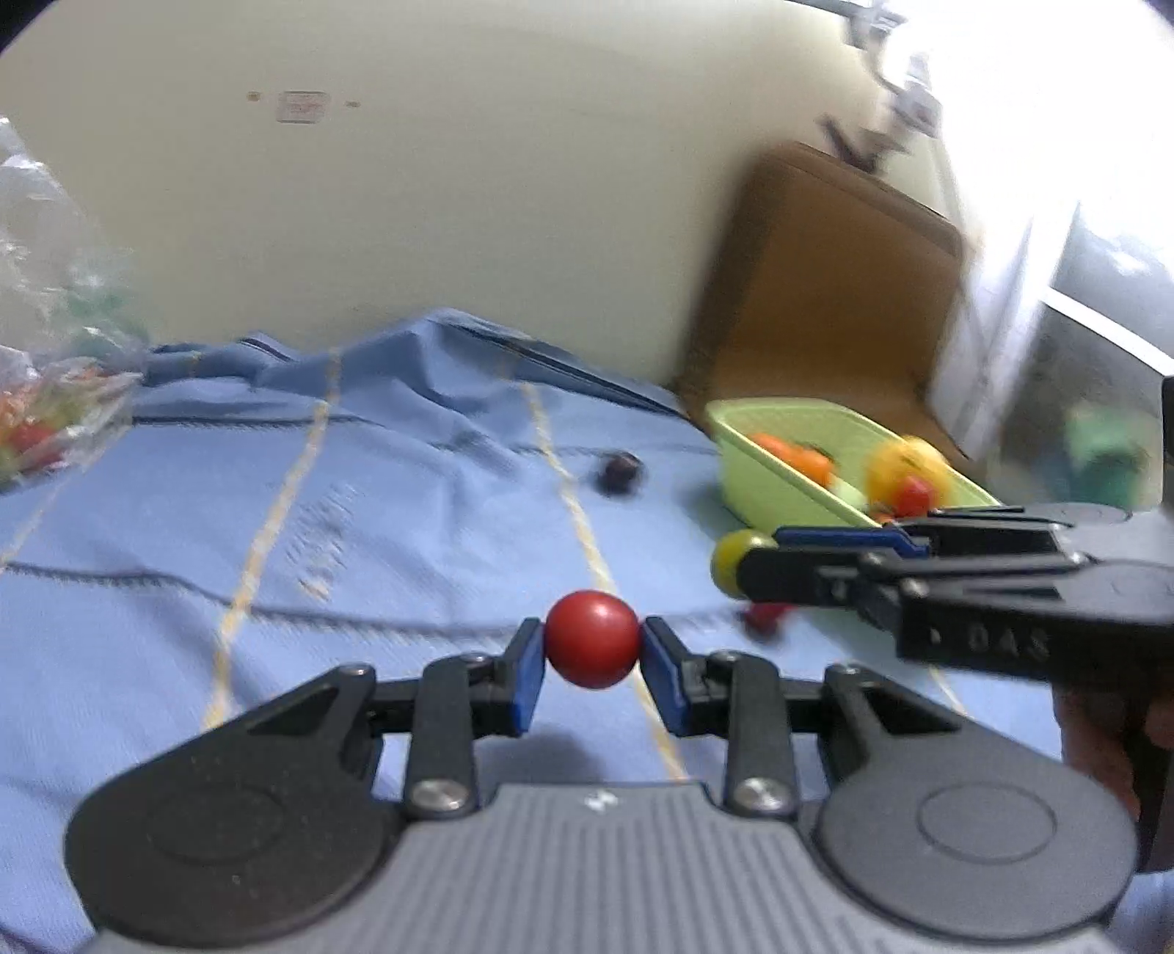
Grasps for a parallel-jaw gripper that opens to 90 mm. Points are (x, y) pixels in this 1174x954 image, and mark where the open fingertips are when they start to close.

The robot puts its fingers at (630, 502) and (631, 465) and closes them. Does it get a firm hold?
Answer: Yes

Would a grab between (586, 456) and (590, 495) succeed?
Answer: No

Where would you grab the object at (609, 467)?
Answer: [[589, 468], [649, 483]]

